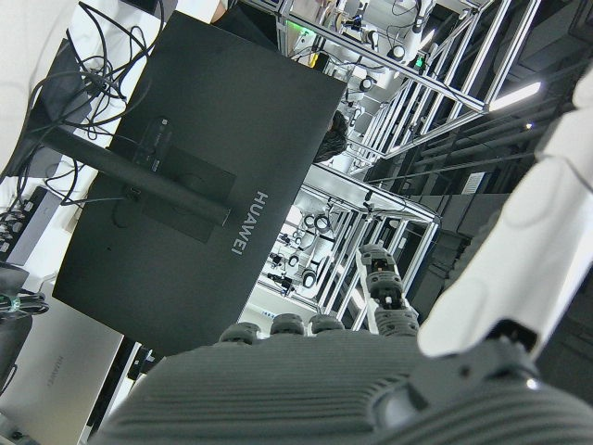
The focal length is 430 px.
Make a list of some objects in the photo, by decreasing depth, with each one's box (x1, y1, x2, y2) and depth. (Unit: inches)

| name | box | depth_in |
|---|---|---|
| silver Huawei laptop | [0, 297, 122, 445] | 35.0 |
| black cable | [0, 292, 49, 319] | 28.3 |
| black Huawei monitor | [54, 13, 346, 355] | 27.0 |

